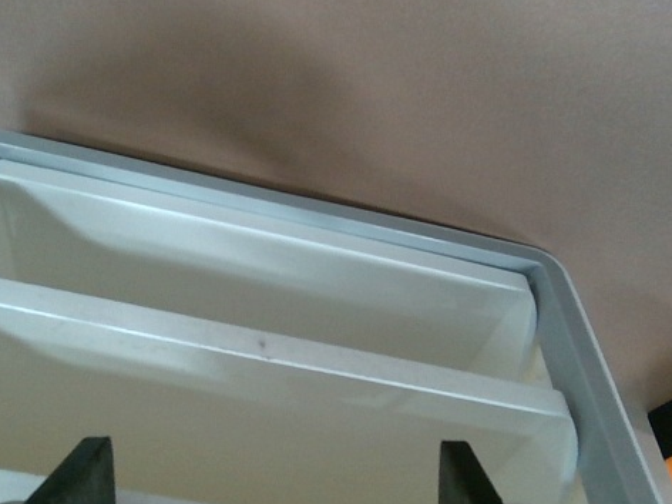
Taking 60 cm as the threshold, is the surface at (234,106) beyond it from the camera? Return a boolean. False
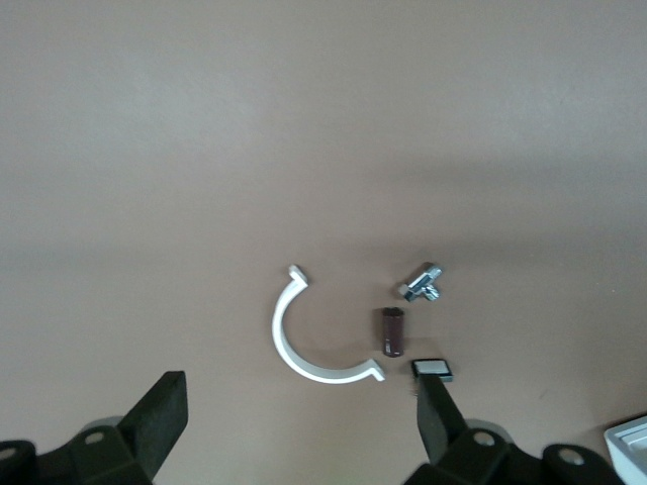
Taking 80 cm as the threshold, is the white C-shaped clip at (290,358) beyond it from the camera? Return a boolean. False
